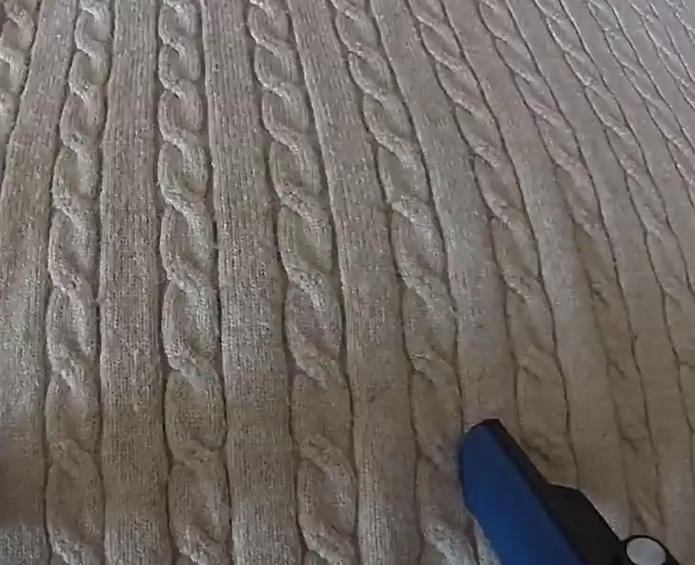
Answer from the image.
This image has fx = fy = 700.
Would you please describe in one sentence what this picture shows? A beige cable-knit fabric with rows of twisted braids fills the view, with part of a blue and black gripper at the lower right.
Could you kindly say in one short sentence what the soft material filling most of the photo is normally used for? It is normally used to keep people warm, as clothing or as a blanket.
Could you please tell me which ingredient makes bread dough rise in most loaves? Yeast
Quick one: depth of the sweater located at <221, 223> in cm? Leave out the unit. 12.7
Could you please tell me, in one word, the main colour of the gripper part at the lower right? Blue
